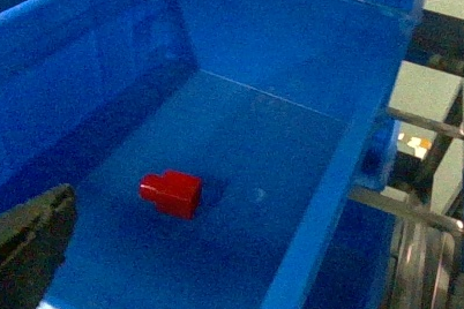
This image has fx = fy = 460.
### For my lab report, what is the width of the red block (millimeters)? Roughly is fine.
Best guess: 43 mm.

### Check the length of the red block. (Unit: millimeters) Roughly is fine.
close to 62 mm

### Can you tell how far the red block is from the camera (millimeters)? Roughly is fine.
About 450 mm from the camera.

